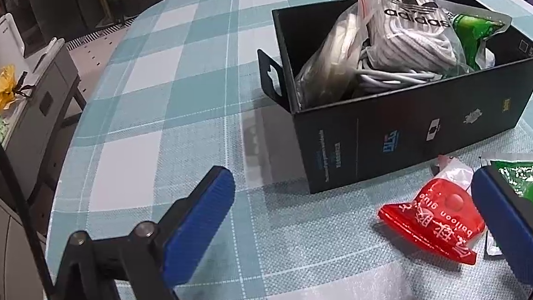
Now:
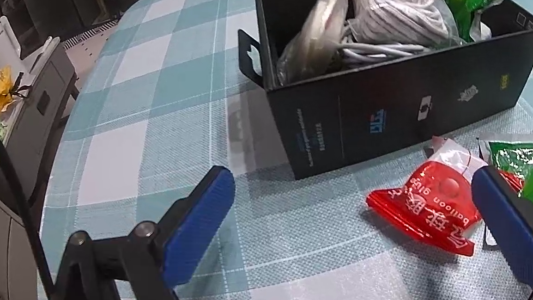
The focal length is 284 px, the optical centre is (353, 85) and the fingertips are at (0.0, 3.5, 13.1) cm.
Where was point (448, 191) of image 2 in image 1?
[454, 206]
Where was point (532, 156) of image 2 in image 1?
[530, 174]
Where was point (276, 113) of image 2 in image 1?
[300, 134]
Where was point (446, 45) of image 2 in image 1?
[454, 72]
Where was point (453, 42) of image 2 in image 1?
[461, 69]
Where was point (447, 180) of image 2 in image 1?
[453, 196]
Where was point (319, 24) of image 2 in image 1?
[339, 50]
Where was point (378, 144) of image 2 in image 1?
[389, 162]
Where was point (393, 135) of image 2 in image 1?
[403, 154]
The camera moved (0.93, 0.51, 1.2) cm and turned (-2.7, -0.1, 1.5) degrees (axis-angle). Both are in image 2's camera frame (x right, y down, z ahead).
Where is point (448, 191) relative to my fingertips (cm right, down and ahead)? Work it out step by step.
Match in image 1: (454, 206)
Lens distortion: too large to triangulate
Depth by eye: about 12.9 cm
Right of the camera: about 4.7 cm
Down from the camera: about 5.3 cm
Offset = (right, down, depth) - fingertips = (4.7, 5.3, 12.9) - (0.0, 3.5, 13.1) = (4.7, 1.8, -0.2) cm
Is that point where the fingertips would close? maybe
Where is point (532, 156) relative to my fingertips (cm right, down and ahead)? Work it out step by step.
Match in image 1: (530, 174)
Lens distortion: too large to triangulate
Depth by eye: about 15.1 cm
Right of the camera: about 11.4 cm
Down from the camera: about 4.5 cm
Offset = (right, down, depth) - fingertips = (11.4, 4.5, 15.1) - (0.0, 3.5, 13.1) = (11.4, 1.0, 2.0) cm
Is that point where the fingertips would close? no
